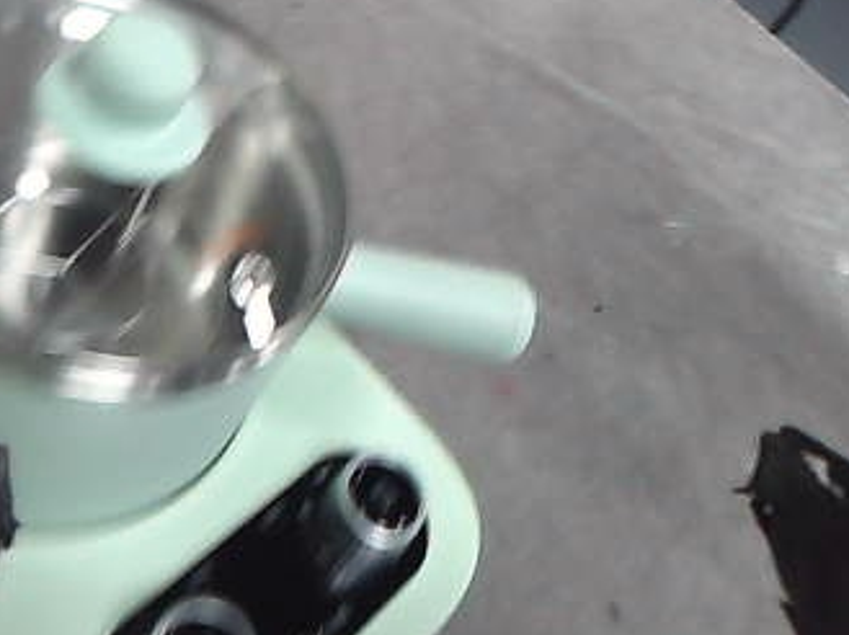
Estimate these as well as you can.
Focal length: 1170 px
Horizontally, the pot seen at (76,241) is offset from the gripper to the left.
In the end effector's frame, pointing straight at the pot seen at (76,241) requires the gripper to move down.
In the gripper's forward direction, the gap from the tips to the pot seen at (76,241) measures 0.202 metres.
